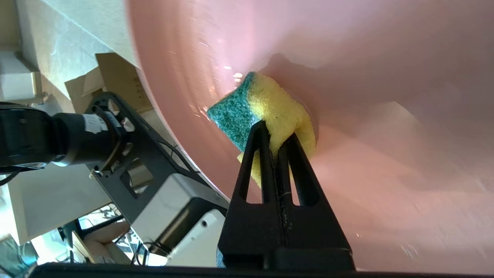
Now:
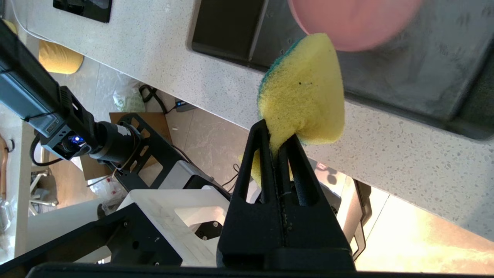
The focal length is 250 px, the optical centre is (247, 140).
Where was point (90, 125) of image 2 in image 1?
[37, 131]
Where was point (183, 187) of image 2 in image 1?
[181, 209]
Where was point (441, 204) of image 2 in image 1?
out of view
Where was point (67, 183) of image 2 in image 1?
hidden
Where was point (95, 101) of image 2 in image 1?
[82, 30]
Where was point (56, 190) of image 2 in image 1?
hidden
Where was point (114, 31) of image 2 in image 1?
out of view
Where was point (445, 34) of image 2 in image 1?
out of view
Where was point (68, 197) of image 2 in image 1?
hidden
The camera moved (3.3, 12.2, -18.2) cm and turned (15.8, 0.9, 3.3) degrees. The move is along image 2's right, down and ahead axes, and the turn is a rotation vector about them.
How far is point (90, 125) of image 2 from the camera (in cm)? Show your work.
Same point in image 1: (37, 131)
Lens distortion: small
With the camera's turn undone = (37, 131) rotated by (-15.8, -0.9, -3.3) degrees = (24, 215)
Shift in y = 215 - 125 = 90 px
Pixels from centre = 215 - 140 = 75 px
Depth = (focal length * move down - pixels from centre * move ahead) / shift = (250 * 12.2 - 75 * (-18.2)) / 90 = (3050 - (-1365)) / 90 = 4415 / 90 = 49.1 cm
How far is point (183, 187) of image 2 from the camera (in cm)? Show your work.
Same point in image 1: (181, 209)
Lens distortion: small
With the camera's turn undone = (181, 209) rotated by (-15.8, -0.9, -3.3) degrees = (175, 297)
Shift in y = 297 - 187 = 110 px
Pixels from centre = 297 - 140 = 157 px
Depth = (focal length * move down - pixels from centre * move ahead) / shift = (250 * 12.2 - 157 * (-18.2)) / 110 = (3050 - (-2857.4)) / 110 = 5907.4 / 110 = 53.7 cm
